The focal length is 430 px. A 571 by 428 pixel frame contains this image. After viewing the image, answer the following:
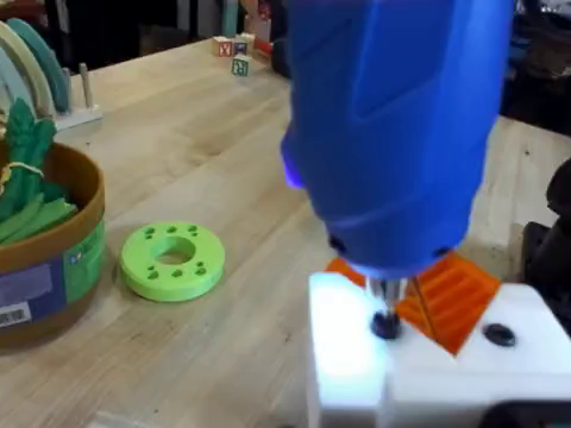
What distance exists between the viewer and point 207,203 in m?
0.476

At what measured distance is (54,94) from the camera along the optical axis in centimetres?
53.0

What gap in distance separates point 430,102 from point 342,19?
0.029 metres

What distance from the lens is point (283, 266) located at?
0.412 metres

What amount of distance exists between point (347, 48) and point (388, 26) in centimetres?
1.0

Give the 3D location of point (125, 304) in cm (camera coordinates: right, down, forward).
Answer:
(-12.8, 7.3, 34.8)

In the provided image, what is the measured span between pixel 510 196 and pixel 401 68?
56.7 centimetres

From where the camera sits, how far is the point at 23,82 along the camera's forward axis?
487mm

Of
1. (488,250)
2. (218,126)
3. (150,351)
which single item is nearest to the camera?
(150,351)

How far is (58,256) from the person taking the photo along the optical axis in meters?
0.274

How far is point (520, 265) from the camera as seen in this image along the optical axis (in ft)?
1.536

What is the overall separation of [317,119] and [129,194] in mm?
394

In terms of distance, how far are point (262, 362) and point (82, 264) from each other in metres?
0.146

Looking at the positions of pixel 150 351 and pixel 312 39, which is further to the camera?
pixel 150 351

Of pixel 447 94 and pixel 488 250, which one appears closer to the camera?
pixel 447 94

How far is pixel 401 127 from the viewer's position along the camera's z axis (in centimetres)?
10.8

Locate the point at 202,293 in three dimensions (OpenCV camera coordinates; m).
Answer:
(-0.070, 0.067, 0.366)

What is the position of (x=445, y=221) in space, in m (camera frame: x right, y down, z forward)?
(0.047, 0.002, 0.126)

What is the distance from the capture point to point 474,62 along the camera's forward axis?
0.340 feet

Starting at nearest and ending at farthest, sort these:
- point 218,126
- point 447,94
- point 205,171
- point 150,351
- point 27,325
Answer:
point 447,94, point 27,325, point 150,351, point 205,171, point 218,126

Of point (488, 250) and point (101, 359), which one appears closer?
point (101, 359)

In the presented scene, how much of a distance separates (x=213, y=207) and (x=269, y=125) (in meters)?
0.234

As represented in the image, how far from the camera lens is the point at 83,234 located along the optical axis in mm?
287
